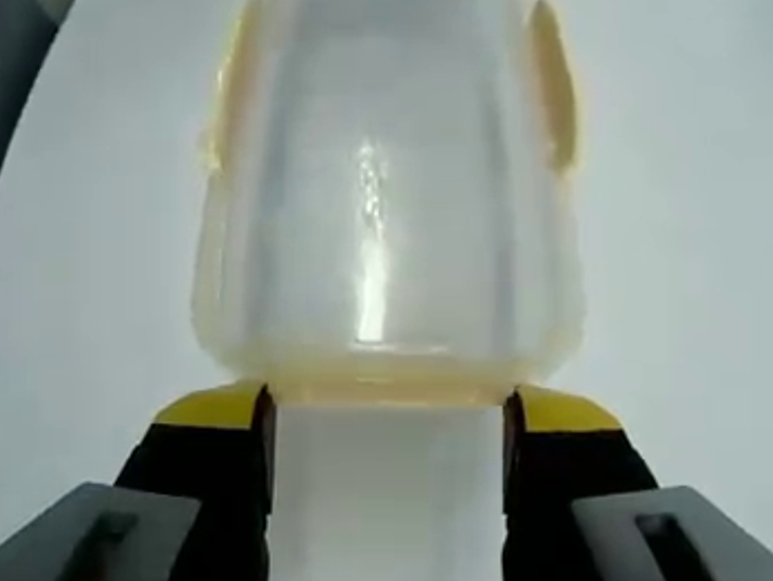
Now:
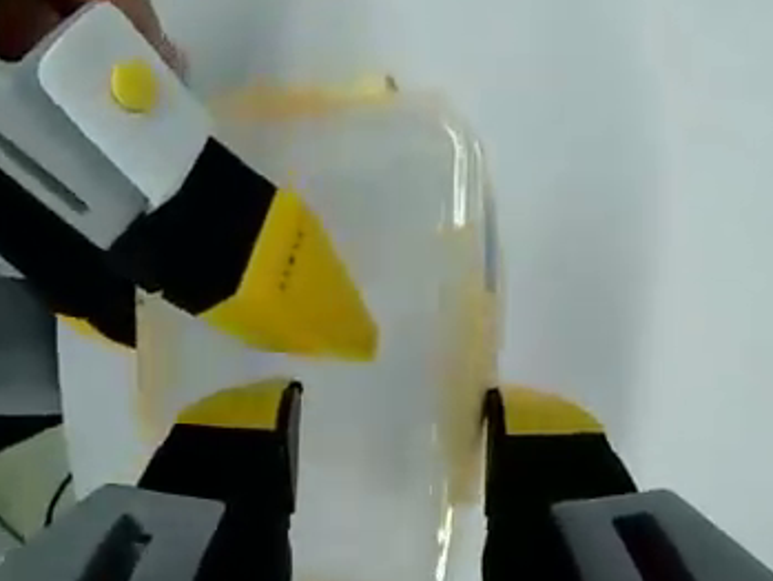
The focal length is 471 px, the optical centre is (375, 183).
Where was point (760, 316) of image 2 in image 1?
[701, 168]
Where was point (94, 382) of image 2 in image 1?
[28, 263]
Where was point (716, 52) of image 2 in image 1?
[630, 11]
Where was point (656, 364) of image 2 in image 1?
[636, 194]
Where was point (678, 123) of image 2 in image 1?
[611, 43]
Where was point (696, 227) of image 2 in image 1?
[638, 103]
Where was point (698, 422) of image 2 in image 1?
[683, 246]
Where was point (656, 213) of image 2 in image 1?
[608, 91]
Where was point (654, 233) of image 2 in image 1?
[609, 103]
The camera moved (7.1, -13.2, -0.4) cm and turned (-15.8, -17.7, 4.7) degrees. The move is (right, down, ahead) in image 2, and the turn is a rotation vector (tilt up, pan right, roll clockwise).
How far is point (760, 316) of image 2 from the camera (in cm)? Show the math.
Match in image 1: (701, 168)
Lens distortion: too large to triangulate
Depth ~ 14.5 cm
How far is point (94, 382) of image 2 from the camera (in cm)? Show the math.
Match in image 1: (28, 263)
Lens distortion: too large to triangulate
Depth ~ 23.9 cm
